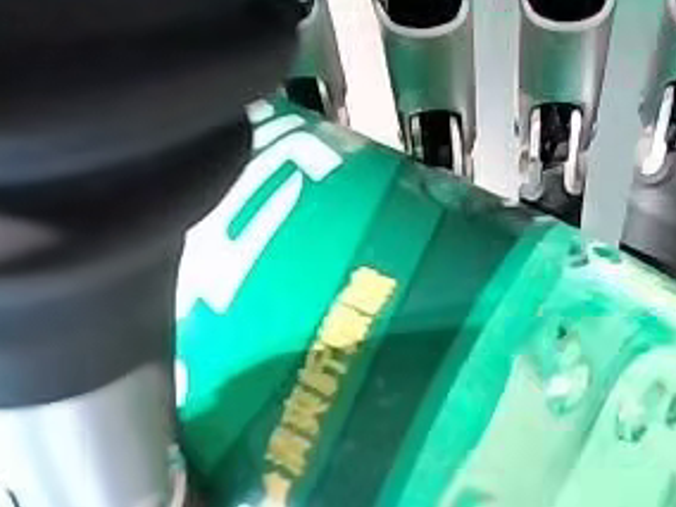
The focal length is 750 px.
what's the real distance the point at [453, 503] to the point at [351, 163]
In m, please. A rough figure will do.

0.05

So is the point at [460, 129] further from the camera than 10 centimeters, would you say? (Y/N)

Y.

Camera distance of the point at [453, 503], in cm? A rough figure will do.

9

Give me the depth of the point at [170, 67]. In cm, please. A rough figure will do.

6

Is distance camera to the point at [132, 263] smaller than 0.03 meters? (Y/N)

N.

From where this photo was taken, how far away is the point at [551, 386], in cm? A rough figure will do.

9

